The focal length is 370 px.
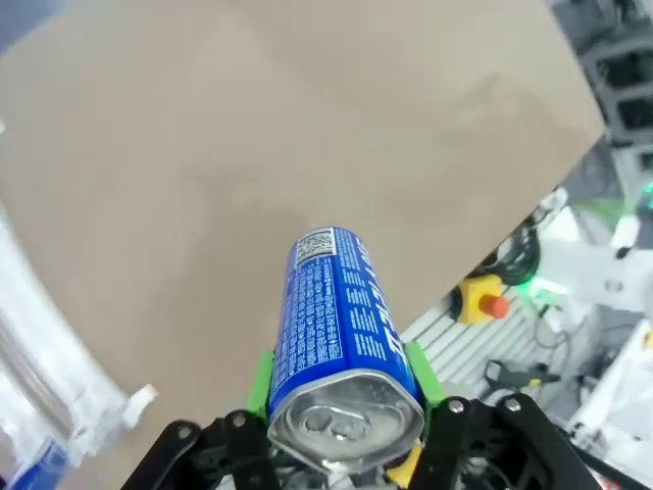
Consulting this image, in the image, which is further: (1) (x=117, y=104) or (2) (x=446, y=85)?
(2) (x=446, y=85)

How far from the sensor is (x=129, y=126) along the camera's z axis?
33.4 cm

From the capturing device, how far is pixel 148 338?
363mm

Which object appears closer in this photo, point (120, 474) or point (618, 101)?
point (120, 474)

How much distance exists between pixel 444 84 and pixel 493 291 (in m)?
0.35

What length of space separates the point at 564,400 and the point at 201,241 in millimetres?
950

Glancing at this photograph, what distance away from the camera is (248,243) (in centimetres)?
38.8

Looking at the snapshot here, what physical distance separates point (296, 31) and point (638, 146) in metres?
2.63

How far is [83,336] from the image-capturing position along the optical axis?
0.34 metres

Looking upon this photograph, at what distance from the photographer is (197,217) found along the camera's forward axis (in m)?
0.37

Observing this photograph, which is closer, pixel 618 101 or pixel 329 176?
pixel 329 176

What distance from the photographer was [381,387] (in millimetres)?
107

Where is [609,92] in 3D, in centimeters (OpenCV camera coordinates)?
(186.7, -116.1, 180.4)

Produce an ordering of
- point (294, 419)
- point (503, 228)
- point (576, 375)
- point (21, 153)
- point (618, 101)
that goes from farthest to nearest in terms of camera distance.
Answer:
point (618, 101) > point (576, 375) > point (503, 228) > point (21, 153) > point (294, 419)

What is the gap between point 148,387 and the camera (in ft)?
1.20

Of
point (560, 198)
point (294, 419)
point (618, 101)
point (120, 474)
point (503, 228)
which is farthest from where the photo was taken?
point (618, 101)

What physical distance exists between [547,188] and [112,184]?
0.61 metres

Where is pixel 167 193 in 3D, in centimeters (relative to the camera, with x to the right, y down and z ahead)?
(-17.4, -7.4, 35.6)

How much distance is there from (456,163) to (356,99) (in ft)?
0.52

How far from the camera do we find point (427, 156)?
447mm

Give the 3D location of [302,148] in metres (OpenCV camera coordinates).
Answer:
(-0.035, -0.129, 0.397)

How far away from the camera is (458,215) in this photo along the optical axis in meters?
0.47

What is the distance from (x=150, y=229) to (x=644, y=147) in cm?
281.5
